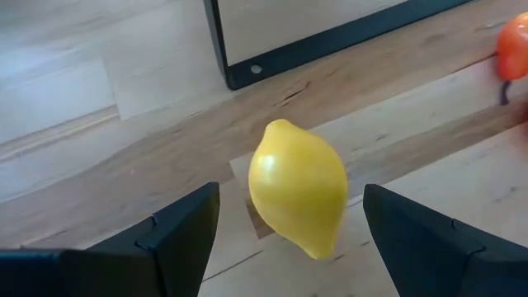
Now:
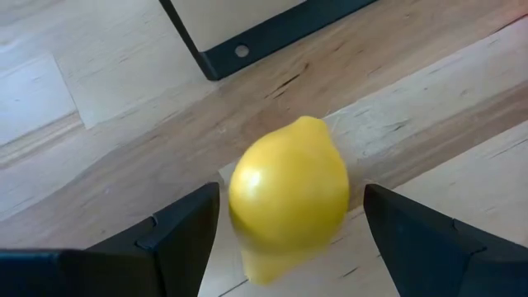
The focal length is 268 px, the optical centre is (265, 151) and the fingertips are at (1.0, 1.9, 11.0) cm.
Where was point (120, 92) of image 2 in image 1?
[154, 93]
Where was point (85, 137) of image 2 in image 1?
[119, 126]
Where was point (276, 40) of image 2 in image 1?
[285, 63]
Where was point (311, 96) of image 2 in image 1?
[310, 108]
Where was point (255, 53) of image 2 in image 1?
[267, 71]
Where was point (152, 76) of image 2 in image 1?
[182, 82]
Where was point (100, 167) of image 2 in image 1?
[128, 151]
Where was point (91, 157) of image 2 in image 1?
[122, 143]
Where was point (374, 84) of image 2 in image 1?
[360, 103]
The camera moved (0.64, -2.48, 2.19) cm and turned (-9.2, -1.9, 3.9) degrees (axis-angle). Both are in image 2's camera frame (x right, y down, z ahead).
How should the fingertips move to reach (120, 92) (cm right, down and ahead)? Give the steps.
In image 1: (154, 93)
Lens distortion: small
With the camera's turn undone = (154, 93) rotated by (9.2, 1.9, -3.9) degrees = (154, 55)
Disparity in y = 55 − 92 = -37 px
Pixels from centre = 55 − 151 = -96 px
Depth = (focal length × move down − pixels from centre × move ahead) / disparity = (268 × (-2.48) − (-96) × 2.19) / (-37) = (-664.64 − (-210.24)) / (-37) = -454.4 / (-37) = 12.3 cm
Right of the camera = (x − centre x) × depth / focal length = (120 − 265) × 12.3 / 268 = -6.7 cm
Down from the camera = (y − centre y) × depth / focal length = (92 − 151) × 12.3 / 268 = -2.7 cm
Offset = (right, down, depth) − fingertips = (-6.7, -2.7, 12.3) − (1.0, 1.9, 11.0) = (-7.7, -4.6, 1.3) cm
Would closing now pinch that exact spot? no
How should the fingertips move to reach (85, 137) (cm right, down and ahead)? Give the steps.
In image 1: (119, 126)
Lens distortion: small
With the camera's turn undone = (119, 126) rotated by (9.2, 1.9, -3.9) degrees = (124, 92)
Disparity in y = 92 − 137 = -45 px
Pixels from centre = 92 − 151 = -59 px
Depth = (focal length × move down − pixels from centre × move ahead) / disparity = (268 × (-2.48) − (-59) × 2.19) / (-45) = (-664.64 − (-129.21)) / (-45) = -535.43 / (-45) = 11.9 cm
Right of the camera = (x − centre x) × depth / focal length = (85 − 265) × 11.9 / 268 = -8.0 cm
Down from the camera = (y − centre y) × depth / focal length = (137 − 151) × 11.9 / 268 = -0.6 cm
Offset = (right, down, depth) − fingertips = (-8.0, -0.6, 11.9) − (1.0, 1.9, 11.0) = (-9.0, -2.5, 0.9) cm
Would closing now pinch that exact spot? no
